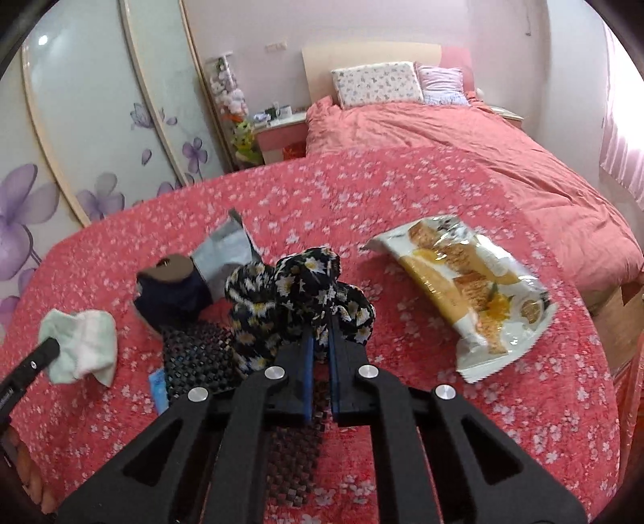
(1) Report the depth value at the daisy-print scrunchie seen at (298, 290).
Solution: 108 millimetres
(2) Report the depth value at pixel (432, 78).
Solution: 1428 millimetres
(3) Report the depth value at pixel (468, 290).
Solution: 139 millimetres
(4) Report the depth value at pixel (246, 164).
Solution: 2020 millimetres
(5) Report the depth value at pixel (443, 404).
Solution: 59 millimetres
